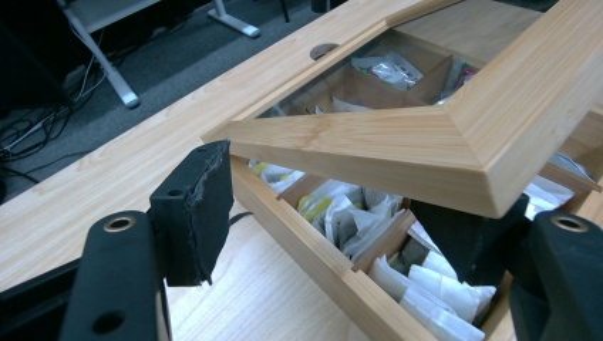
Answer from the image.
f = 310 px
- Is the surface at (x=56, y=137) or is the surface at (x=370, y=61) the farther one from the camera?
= surface at (x=56, y=137)
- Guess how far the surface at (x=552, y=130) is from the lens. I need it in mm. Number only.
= 68
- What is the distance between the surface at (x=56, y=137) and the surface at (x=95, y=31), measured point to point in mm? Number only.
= 664
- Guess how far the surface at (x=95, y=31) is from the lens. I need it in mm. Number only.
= 1714
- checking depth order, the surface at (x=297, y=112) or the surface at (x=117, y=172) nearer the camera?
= surface at (x=297, y=112)
